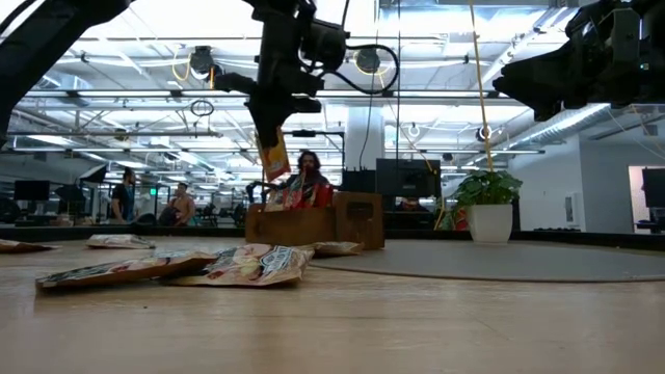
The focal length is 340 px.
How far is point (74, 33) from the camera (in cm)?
44.1
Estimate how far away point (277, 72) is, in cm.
49.3
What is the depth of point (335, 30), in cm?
54.9
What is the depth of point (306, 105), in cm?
59.1
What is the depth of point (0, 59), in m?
0.39
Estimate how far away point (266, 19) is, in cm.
51.8
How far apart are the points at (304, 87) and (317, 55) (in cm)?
9.1
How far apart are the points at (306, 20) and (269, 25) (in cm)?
6.7
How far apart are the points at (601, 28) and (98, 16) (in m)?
0.60
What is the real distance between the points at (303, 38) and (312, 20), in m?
0.03
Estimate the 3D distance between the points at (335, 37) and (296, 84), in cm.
12.6
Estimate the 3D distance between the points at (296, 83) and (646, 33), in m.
0.41
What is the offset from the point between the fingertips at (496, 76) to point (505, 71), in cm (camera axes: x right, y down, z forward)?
0.0, 0.1, -2.1
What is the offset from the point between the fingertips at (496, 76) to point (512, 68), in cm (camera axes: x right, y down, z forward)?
0.7, -0.1, -2.5
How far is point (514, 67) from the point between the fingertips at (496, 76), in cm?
2.7
